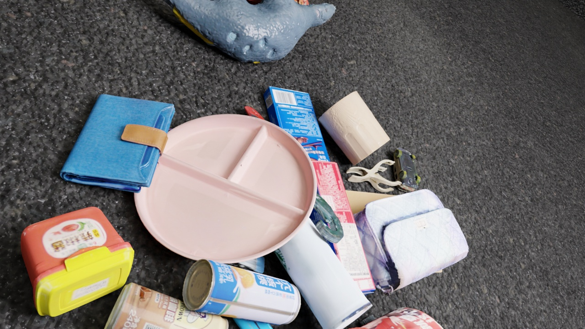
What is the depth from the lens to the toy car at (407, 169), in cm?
80.3
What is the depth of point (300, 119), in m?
0.701
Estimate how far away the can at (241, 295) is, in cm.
47.5
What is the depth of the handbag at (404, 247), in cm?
67.3
